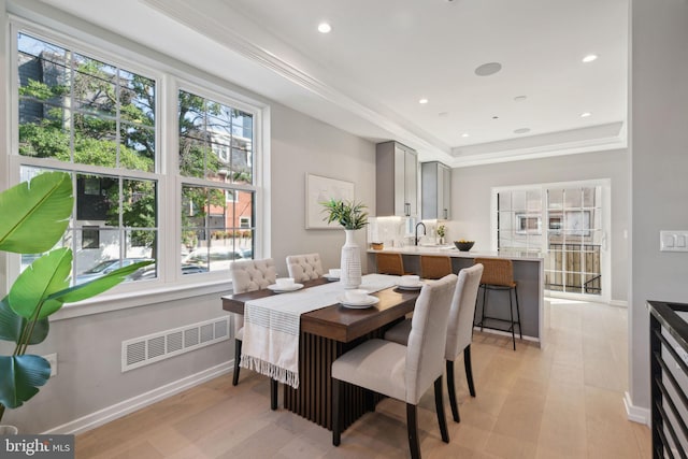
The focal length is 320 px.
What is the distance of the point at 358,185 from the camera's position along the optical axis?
480 centimetres

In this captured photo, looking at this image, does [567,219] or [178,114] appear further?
[567,219]

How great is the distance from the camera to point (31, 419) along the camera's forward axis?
1.97 m

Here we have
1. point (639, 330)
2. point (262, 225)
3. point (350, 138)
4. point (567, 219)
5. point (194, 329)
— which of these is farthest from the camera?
point (567, 219)

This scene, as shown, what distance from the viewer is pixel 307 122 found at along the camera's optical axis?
3955mm

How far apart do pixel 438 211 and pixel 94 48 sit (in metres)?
5.69

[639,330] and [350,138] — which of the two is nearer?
[639,330]

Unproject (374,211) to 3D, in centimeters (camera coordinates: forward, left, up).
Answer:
(519, -49, 29)

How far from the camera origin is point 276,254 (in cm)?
359

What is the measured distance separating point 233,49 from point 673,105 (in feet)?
10.0

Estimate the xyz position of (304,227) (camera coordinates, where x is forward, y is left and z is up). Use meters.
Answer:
(3.93, 0.48, 0.03)

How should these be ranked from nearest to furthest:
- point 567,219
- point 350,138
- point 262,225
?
point 262,225, point 350,138, point 567,219

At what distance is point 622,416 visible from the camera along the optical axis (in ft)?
7.43

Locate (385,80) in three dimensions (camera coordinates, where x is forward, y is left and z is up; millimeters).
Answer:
(3680, -470, 1695)

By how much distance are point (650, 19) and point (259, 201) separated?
341cm

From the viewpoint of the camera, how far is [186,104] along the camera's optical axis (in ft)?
9.63

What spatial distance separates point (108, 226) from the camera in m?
2.43

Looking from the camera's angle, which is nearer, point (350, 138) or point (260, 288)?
point (260, 288)

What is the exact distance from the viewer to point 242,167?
3.43 metres

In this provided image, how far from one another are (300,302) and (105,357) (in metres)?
1.43

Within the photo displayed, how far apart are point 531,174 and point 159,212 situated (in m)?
6.30

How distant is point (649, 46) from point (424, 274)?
2957 mm

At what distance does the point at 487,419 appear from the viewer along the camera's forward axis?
2238 mm
